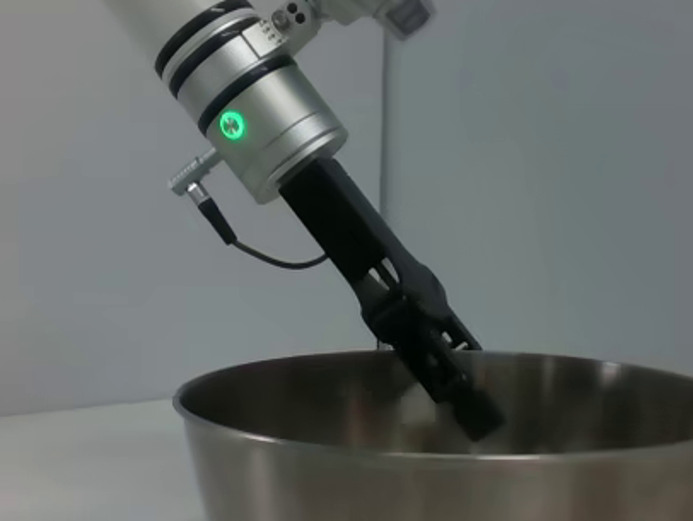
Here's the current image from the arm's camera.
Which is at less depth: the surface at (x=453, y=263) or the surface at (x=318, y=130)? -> surface at (x=318, y=130)
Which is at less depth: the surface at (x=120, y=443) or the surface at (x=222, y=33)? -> surface at (x=222, y=33)
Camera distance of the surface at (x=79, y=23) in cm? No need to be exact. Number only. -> 86
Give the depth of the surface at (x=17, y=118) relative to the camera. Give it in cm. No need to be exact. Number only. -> 84
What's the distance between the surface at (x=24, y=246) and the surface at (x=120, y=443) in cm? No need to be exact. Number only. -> 20
